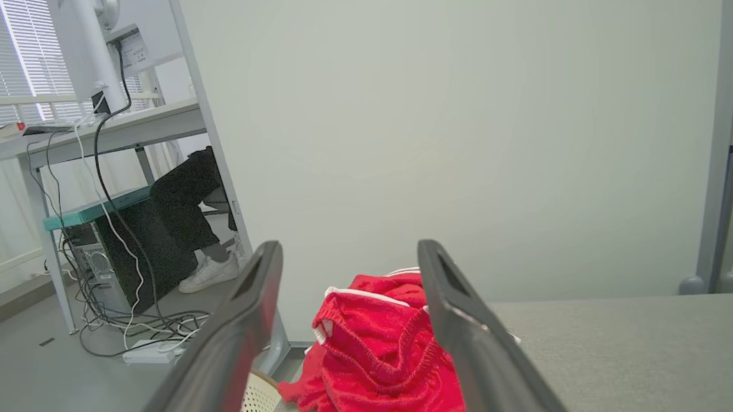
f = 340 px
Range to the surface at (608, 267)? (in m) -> 0.668 m
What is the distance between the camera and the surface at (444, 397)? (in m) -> 0.316 m
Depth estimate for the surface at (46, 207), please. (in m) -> 1.194 m
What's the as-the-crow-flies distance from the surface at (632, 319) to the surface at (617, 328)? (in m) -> 0.027 m
